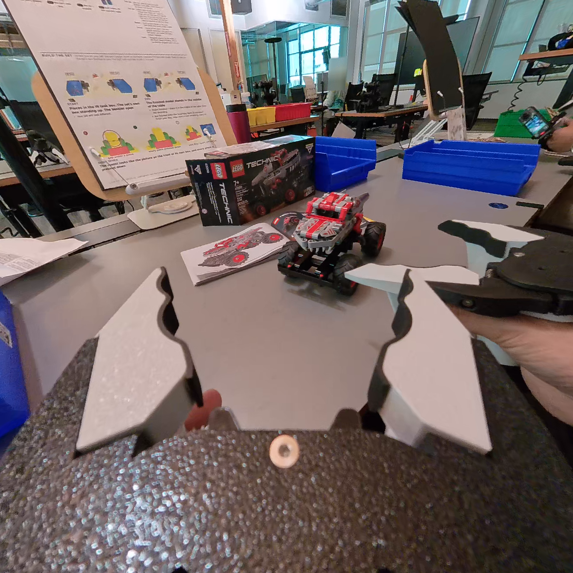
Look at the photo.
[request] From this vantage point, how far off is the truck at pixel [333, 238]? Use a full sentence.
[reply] The distance between the lens and the truck at pixel [333, 238] is 29.2 centimetres.
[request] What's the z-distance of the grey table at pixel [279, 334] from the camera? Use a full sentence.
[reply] From where the picture was taken, the grey table at pixel [279, 334] is about 29.3 centimetres away.
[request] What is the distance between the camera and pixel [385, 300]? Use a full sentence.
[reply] The camera is separated from pixel [385, 300] by 32.7 centimetres.
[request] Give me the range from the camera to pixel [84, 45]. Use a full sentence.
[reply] Seen from the camera, pixel [84, 45] lies at a depth of 44.5 centimetres.
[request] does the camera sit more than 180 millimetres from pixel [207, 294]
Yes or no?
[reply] Yes.
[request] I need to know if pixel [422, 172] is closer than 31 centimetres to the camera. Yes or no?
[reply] No.
